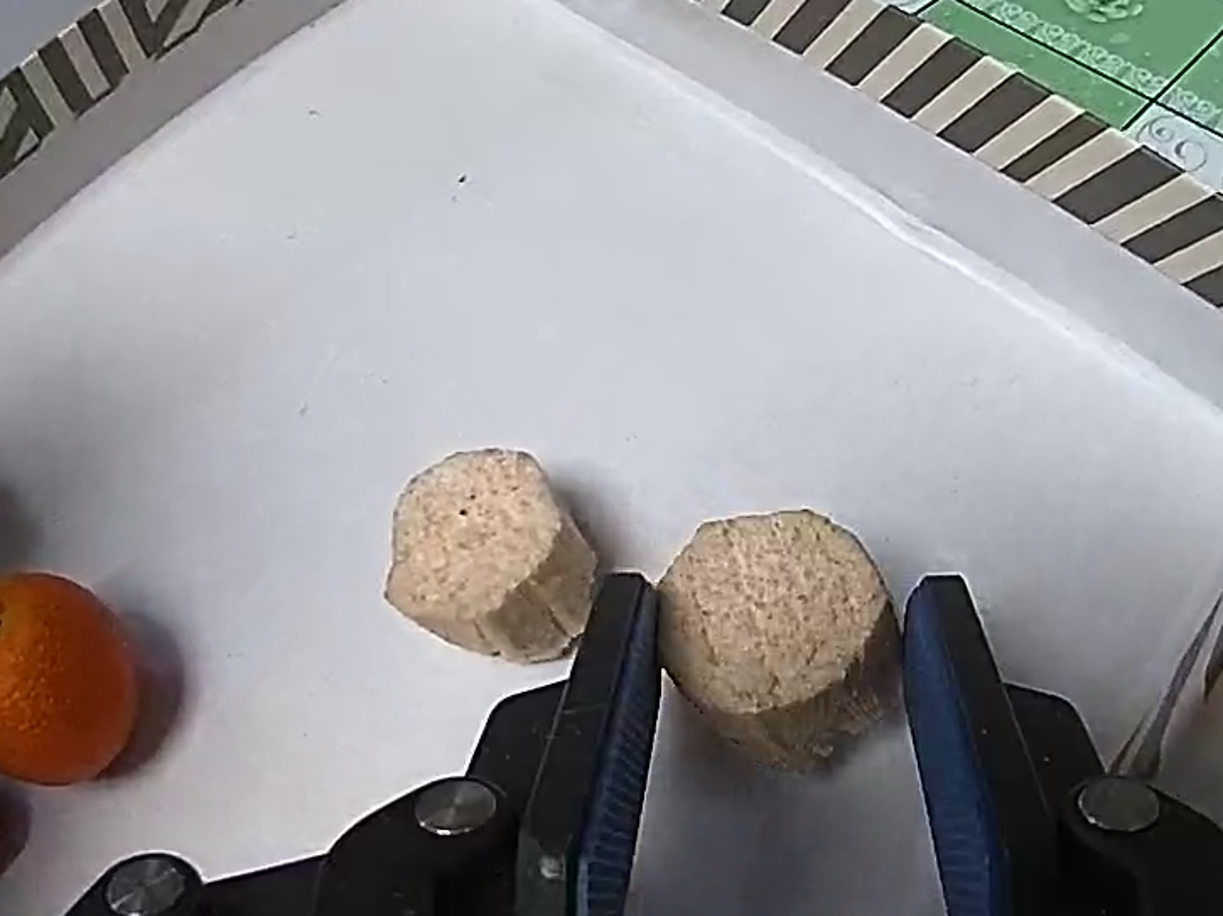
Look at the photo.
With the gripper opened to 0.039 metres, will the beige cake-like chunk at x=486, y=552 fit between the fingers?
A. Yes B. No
A

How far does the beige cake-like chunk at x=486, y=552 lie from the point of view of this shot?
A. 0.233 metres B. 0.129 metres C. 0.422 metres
B

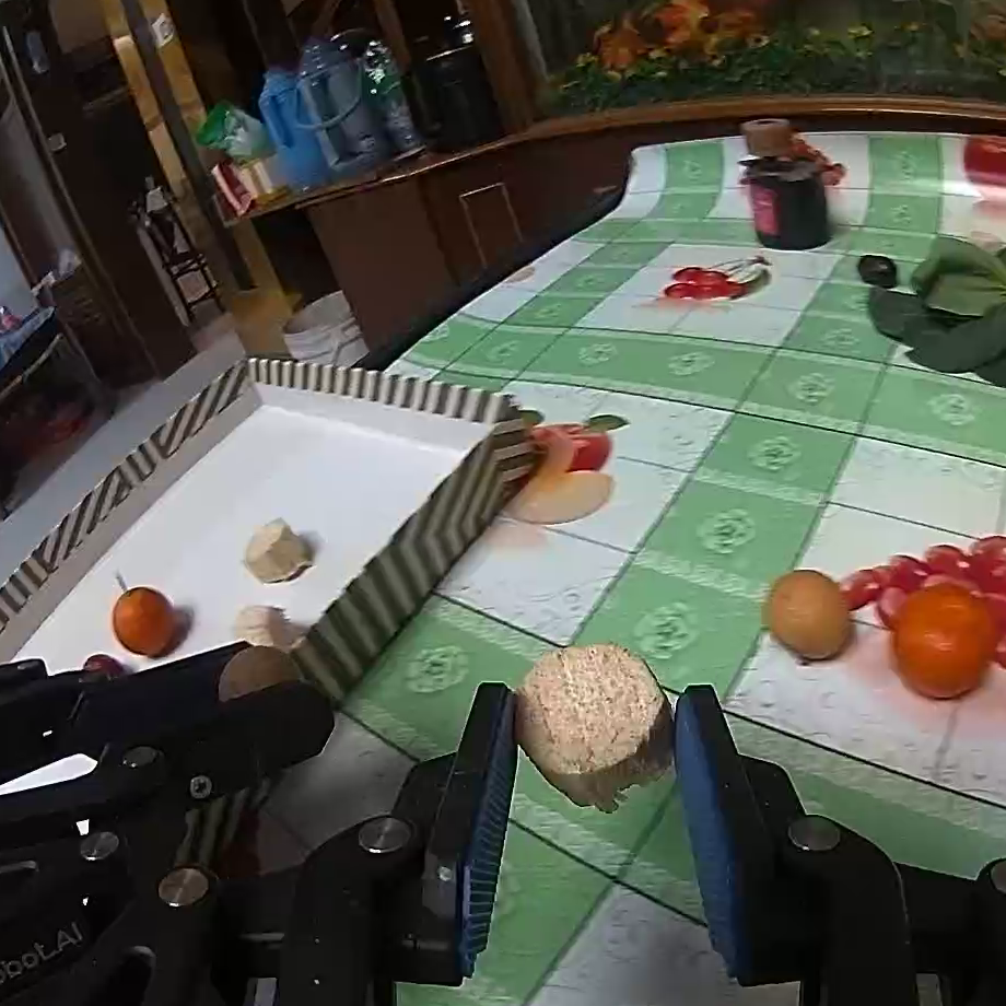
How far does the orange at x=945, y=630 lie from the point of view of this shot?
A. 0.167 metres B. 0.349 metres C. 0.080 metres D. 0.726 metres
A

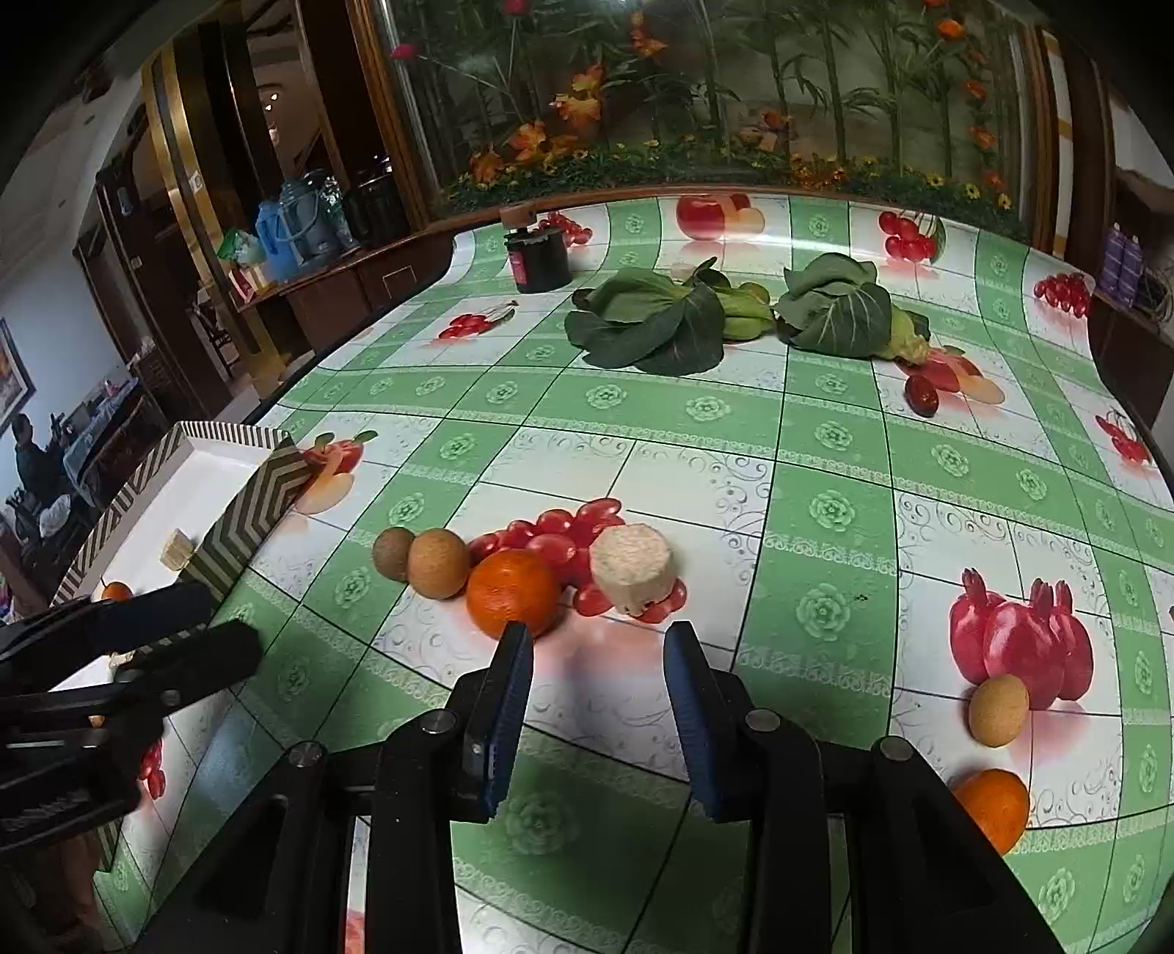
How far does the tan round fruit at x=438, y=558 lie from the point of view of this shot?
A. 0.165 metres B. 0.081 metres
A

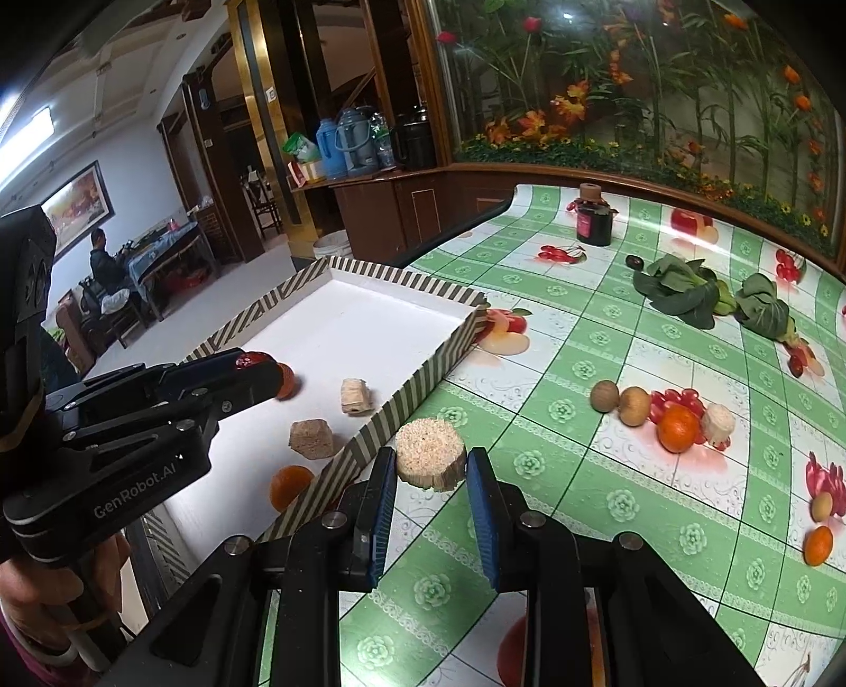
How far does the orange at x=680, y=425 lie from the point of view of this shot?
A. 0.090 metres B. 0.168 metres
B

